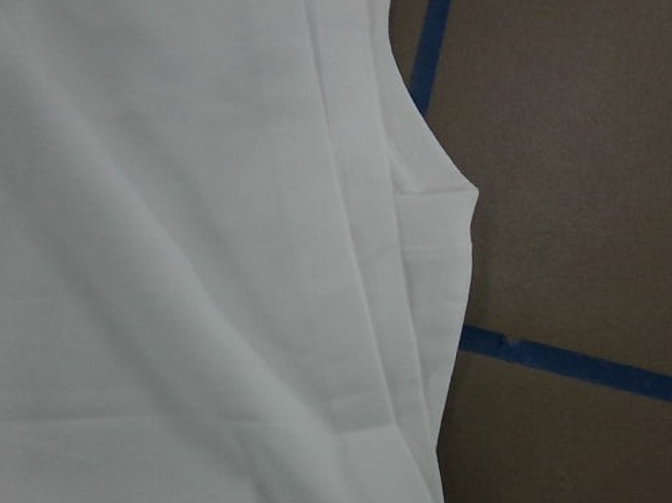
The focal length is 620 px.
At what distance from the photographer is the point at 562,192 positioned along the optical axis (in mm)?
254

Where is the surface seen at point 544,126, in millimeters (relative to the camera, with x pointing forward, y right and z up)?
(263, 89, 53)

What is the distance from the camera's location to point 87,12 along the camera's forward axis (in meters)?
0.266

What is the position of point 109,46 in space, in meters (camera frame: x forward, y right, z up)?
(0.261, -0.092, 0.084)

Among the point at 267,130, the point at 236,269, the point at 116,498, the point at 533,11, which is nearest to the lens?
the point at 116,498

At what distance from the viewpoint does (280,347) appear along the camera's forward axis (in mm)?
221

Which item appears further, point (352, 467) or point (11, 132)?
point (11, 132)

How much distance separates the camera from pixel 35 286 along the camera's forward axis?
0.731ft

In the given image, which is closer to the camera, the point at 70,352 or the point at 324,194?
the point at 70,352

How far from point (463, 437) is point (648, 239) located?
0.112 meters

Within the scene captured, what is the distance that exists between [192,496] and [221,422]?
0.082 feet

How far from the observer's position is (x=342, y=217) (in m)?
0.240

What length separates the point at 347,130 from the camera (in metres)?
0.254

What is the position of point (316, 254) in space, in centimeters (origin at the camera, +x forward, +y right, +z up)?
(23.4, -0.7, -0.1)

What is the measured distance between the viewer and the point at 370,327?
226mm

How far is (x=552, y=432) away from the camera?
222 mm

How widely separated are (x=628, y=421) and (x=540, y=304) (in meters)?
0.053

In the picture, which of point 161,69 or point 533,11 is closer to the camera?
point 161,69

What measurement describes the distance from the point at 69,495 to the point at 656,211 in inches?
9.59

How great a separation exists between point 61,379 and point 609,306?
0.202 metres

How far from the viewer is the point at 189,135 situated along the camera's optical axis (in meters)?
0.248

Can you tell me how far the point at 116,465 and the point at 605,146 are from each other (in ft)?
0.740

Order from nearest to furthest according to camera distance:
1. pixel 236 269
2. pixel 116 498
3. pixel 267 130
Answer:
pixel 116 498
pixel 236 269
pixel 267 130
